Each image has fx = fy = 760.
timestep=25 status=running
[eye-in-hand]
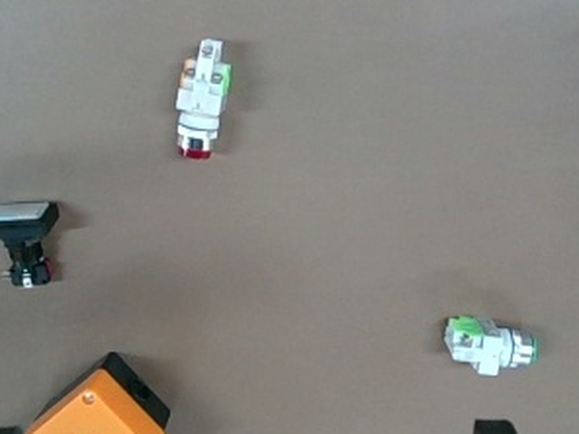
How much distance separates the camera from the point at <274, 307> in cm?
58.5 cm
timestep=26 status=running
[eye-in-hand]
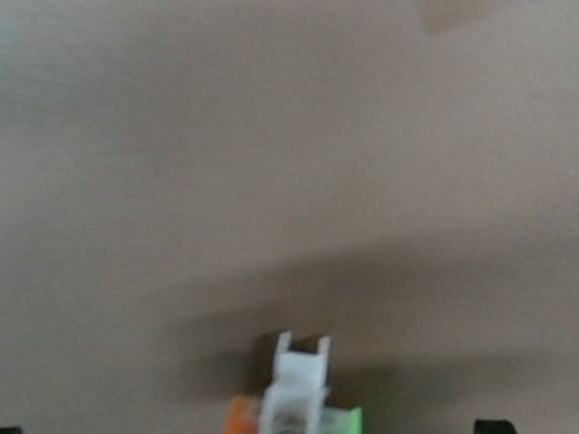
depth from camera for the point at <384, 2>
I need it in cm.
14.5 cm
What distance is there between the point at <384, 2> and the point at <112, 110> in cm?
6.0 cm
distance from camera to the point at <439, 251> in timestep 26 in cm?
16.3 cm
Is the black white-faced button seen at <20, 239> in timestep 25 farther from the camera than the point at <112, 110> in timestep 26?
Yes
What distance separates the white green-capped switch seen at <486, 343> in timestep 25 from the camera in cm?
55.1 cm
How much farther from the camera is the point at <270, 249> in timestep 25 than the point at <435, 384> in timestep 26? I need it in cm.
39.9 cm
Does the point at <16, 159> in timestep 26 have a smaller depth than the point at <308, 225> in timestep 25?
Yes
